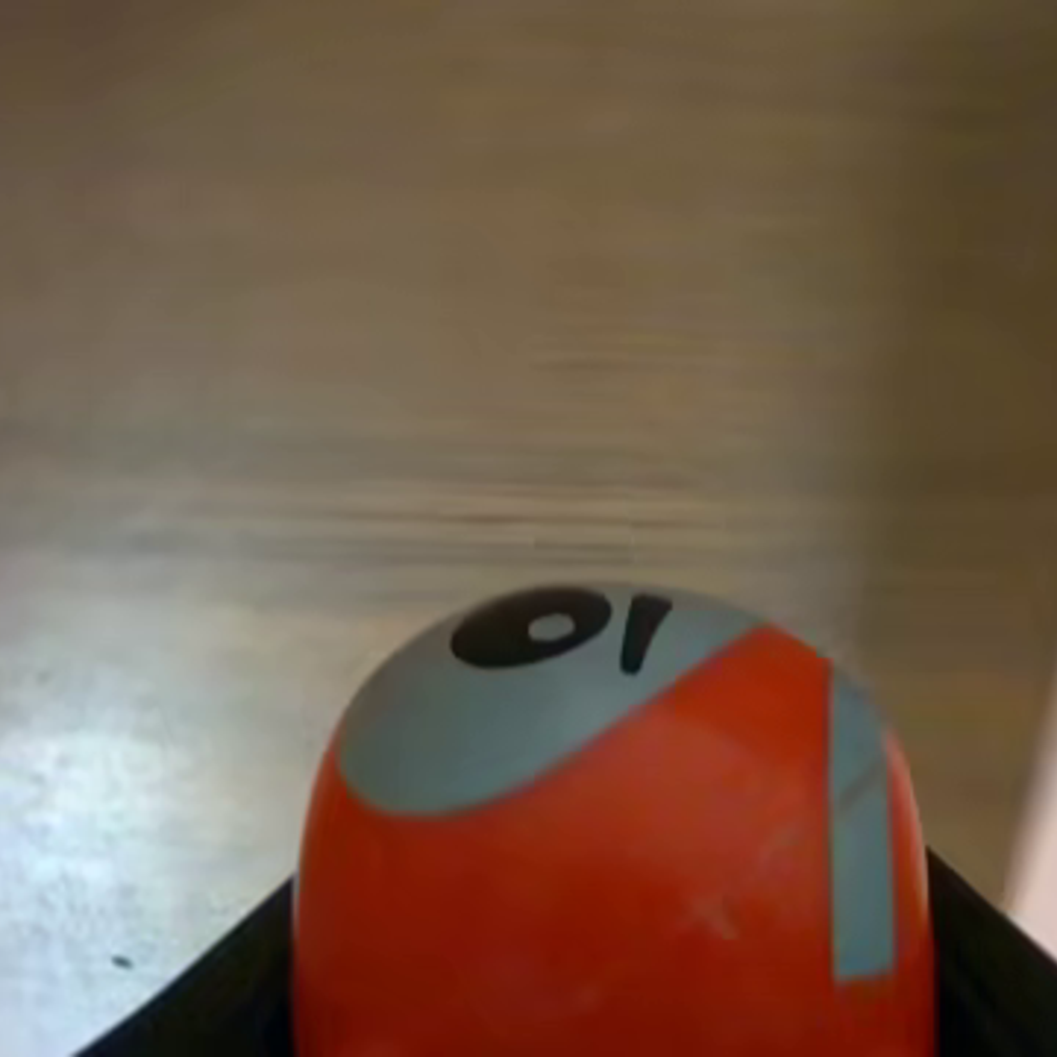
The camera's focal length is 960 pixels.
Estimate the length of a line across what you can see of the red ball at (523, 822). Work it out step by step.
Real size ≈ 4.7 cm
Edge pixels: (309, 822), (917, 822)
Apparent size = 917 - 309 = 608 px
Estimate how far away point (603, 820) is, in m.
0.065
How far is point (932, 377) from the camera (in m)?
0.217
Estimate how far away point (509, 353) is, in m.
0.220
